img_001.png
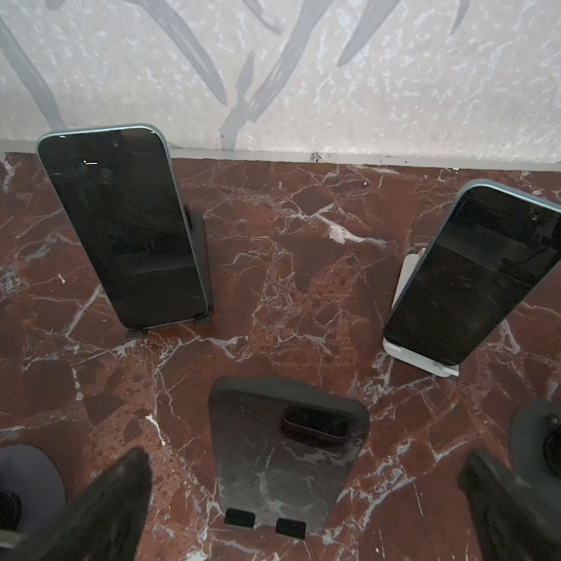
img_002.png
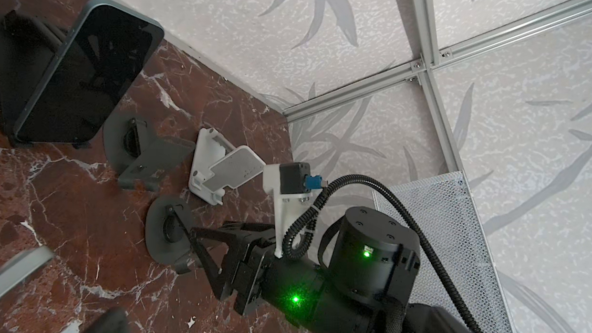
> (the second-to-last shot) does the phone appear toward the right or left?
Right.
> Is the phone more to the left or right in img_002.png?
Left.
